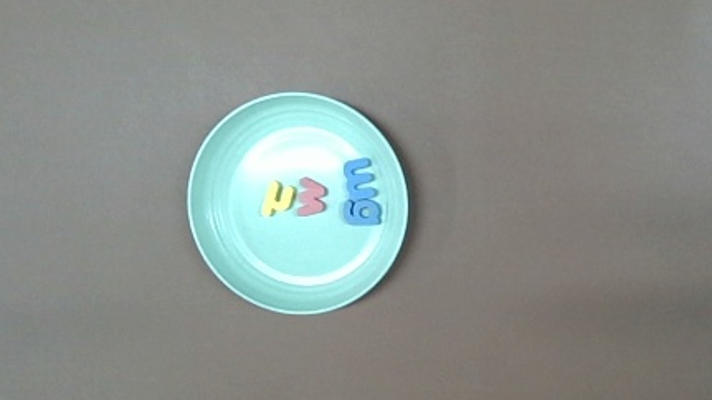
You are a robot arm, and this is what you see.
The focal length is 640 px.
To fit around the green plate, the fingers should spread 8 in.
